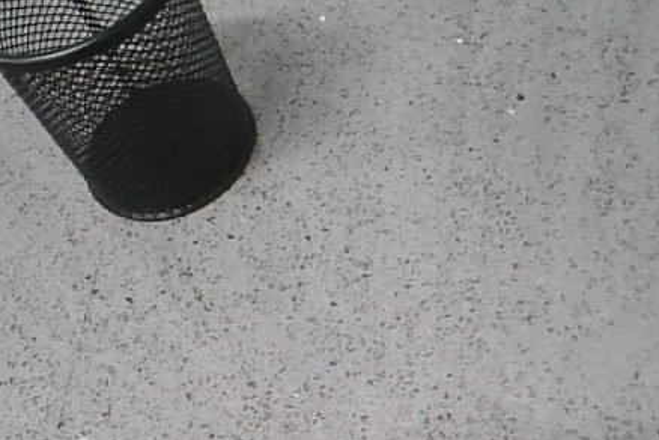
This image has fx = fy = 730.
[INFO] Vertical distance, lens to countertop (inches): 9.5
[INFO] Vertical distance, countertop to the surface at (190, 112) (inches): 1.7
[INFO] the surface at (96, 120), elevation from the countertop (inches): 2.4
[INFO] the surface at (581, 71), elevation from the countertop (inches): 0.0
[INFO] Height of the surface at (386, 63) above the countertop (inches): 0.0
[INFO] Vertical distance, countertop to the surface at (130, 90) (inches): 2.7
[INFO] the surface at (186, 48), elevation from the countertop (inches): 2.6
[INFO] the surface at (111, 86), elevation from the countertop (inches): 2.9
